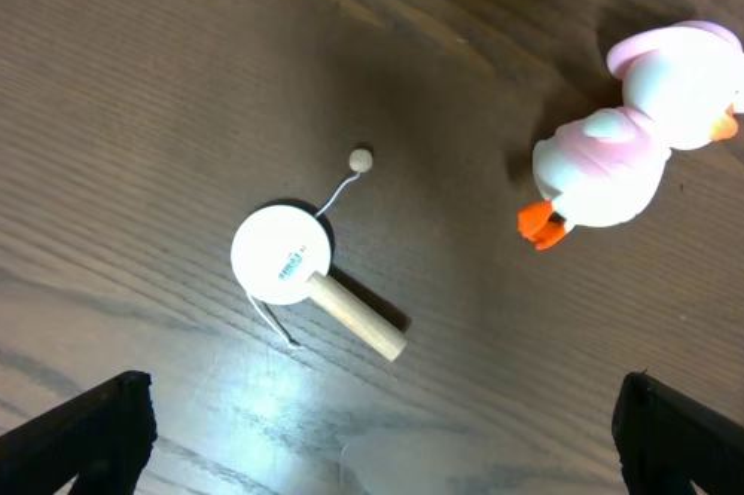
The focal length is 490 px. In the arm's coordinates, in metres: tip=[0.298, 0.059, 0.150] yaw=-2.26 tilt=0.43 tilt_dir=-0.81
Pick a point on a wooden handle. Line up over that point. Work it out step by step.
Wooden handle: at (335, 299)
Going straight down, the gripper lands at: (358, 282)
Error right in the image ≈ -0.013 m
Error up in the image ≈ -0.007 m
Image right, in the arm's axes = (cos(yaw), sin(yaw)) = (cos(-2.26), sin(-2.26)) = (-0.636, -0.772)
Image up, in the arm's axes = (-sin(yaw), cos(yaw)) = (0.772, -0.636)
Move = error right · image right + error up · image up = -0.013 · (-0.636, -0.772) + (-0.007) · (0.772, -0.636) = (0.003, 0.014) m
Goal = tip + move = (0.298, 0.059) + (0.003, 0.014) = (0.301, 0.073) m
Length of the move = √(0.003² + 0.014²) = 0.014 m
Lined up to begin with (within 0.02 m)? 0.014 < 0.02, so yes
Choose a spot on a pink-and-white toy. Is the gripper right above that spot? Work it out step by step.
Pink-and-white toy: at (682, 66)
Going straight down, the gripper lands at: (358, 282)
Error right in the image ≈ 0.137 m
Error up in the image ≈ 0.101 m
Image right, in the arm's axes = (cos(yaw), sin(yaw)) = (cos(-2.26), sin(-2.26)) = (-0.636, -0.772)
Image up, in the arm's axes = (-sin(yaw), cos(yaw)) = (0.772, -0.636)
Move = error right · image right + error up · image up = 0.137 · (-0.636, -0.772) + 0.101 · (0.772, -0.636) = (-0.009, -0.170) m
Goal = tip + move = (0.298, 0.059) + (-0.009, -0.170) = (0.289, -0.111) m
Length of the move = √((-0.009)² + (-0.170)²) = 0.170 m
Lined up (within 0.02 m)? 0.170 ≥ 0.02, so no
